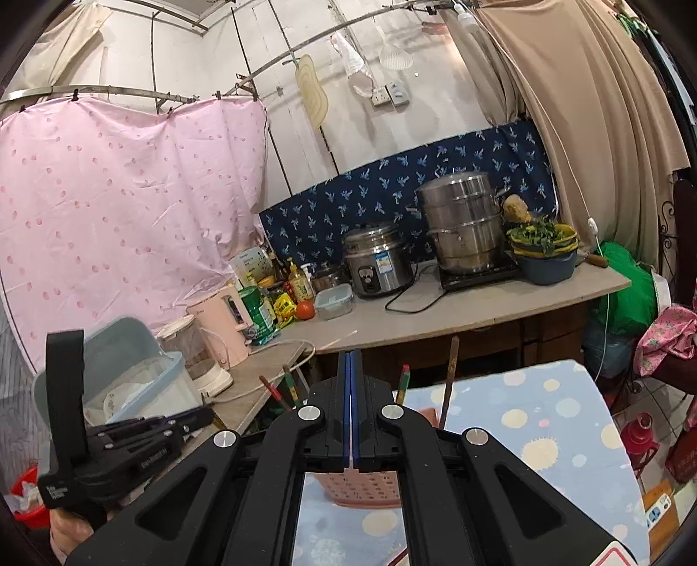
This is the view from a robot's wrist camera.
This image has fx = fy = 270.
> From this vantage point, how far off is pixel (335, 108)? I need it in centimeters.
Around 114.6 cm.
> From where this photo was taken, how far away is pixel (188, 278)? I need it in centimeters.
89.0 cm, roughly.
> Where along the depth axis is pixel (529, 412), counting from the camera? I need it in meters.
Close to 0.359 m.
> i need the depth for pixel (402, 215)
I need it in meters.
The camera is 1.180 m from pixel (402, 215).
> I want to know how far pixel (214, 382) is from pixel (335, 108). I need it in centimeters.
About 132.7 cm apart.
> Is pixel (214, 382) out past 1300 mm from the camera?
no
